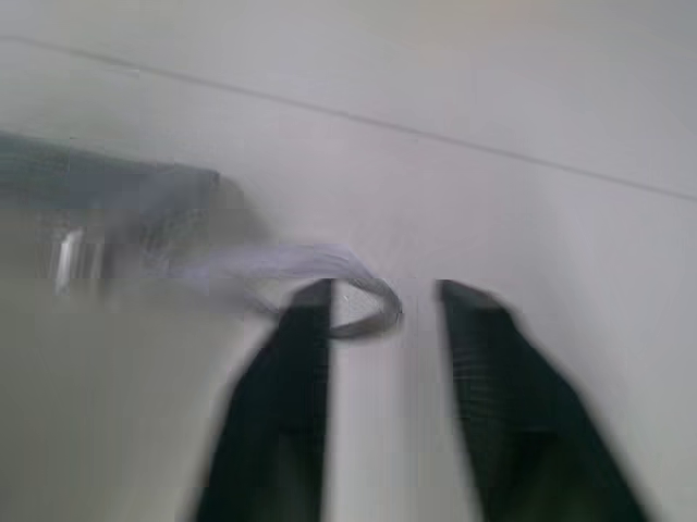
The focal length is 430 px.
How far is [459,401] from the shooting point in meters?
0.086

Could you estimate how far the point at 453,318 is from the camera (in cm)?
8.5

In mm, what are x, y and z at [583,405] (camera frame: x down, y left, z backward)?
(23, -38, -67)

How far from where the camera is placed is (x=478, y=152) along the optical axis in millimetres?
265

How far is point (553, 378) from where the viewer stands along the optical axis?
7.0cm

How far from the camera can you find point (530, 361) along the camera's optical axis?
0.234 feet

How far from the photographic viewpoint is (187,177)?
8.66 inches

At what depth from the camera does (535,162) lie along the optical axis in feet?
0.875

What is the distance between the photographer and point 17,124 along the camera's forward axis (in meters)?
0.229

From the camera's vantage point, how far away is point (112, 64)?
274 millimetres
